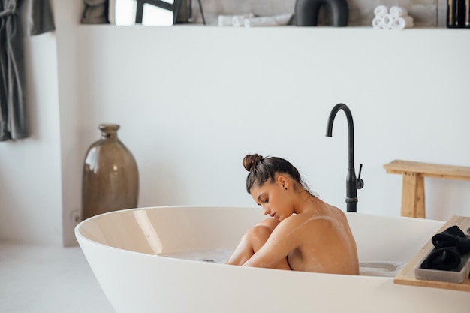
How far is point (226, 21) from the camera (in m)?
4.434
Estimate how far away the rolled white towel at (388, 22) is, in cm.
399.0
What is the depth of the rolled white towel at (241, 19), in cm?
438.7
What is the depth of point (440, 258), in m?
2.336
